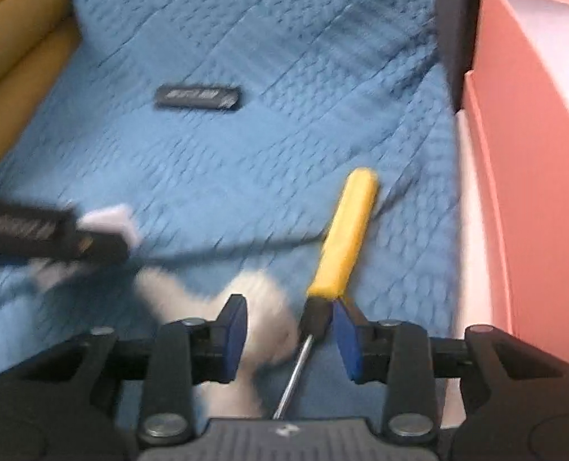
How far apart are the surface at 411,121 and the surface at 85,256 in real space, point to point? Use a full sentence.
A straight line from the surface at 411,121 to the surface at 85,256 would be 23.7 centimeters long.

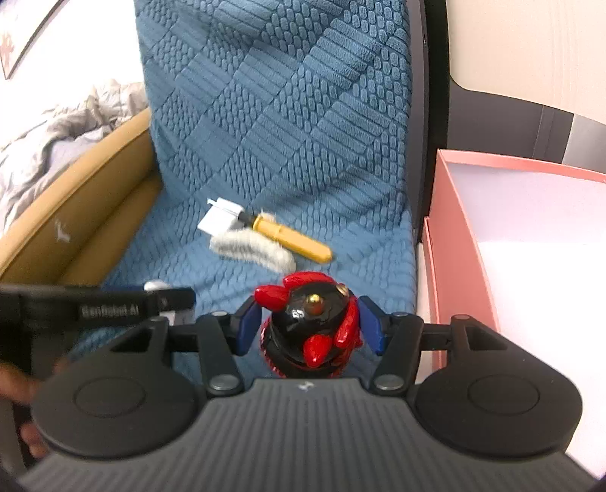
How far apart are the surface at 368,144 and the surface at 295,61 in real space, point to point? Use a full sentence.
A straight line from the surface at 368,144 to the surface at 295,61 would be 12.1 centimeters long.

